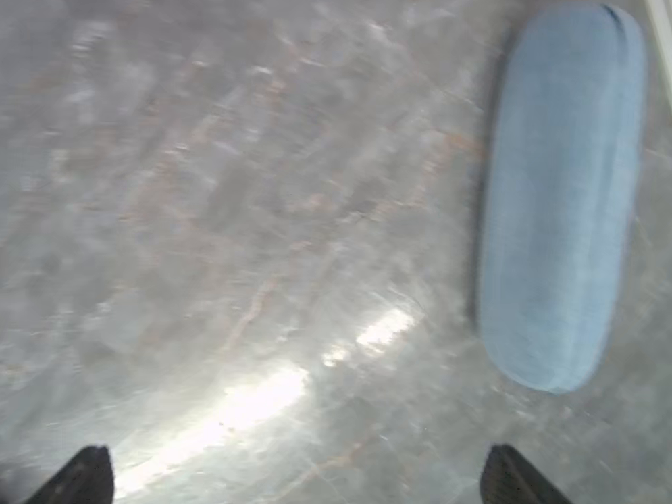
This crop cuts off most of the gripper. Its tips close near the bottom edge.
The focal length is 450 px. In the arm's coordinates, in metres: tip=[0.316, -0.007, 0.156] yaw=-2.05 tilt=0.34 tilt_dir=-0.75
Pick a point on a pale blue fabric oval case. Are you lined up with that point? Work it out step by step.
Pale blue fabric oval case: pixel (566, 142)
Where the gripper would land: (266, 281)
Error right in the image ≈ 0.125 m
Error up in the image ≈ 0.068 m
Image right, in the arm's axes = (cos(yaw), sin(yaw)) = (cos(-2.05), sin(-2.05)) = (-0.461, -0.887)
Image up, in the arm's axes = (-sin(yaw), cos(yaw)) = (0.887, -0.461)
Move = error right × image right + error up × image up = 0.125 × (-0.461, -0.887) + 0.068 × (0.887, -0.461) = (0.003, -0.142) m
Goal = tip + move = (0.316, -0.007) + (0.003, -0.142) = (0.319, -0.149) m
Distance to move = √(0.003² + (-0.142)²) = 0.142 m
Lined up (within 0.02 m)? 0.142 ≥ 0.02, so no
